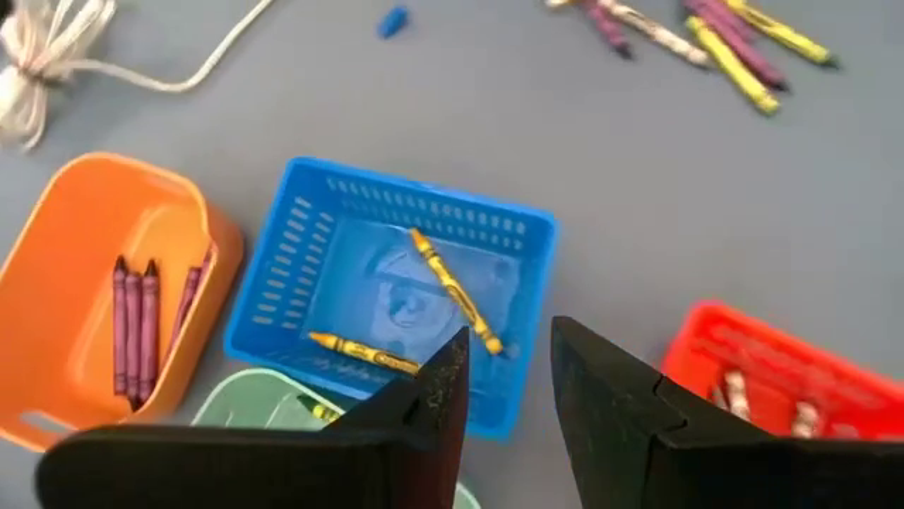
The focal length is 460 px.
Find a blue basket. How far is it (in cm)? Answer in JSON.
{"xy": [341, 280], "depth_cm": 29.1}
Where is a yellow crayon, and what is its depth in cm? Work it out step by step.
Location: (425, 248)
Edge pixels: (411, 229), (499, 352)
Apparent span = sqrt((499 - 411)**2 + (352 - 229)**2) = 151 px
Actual span ~ 9.2 cm
Depth = focal length * actual span / apparent span = 460 * 9.2 / 151 = 28.0 cm
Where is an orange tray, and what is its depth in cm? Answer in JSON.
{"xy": [117, 207], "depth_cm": 29.3}
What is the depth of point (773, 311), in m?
0.264
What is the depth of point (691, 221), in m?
0.280
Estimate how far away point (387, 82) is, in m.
0.321
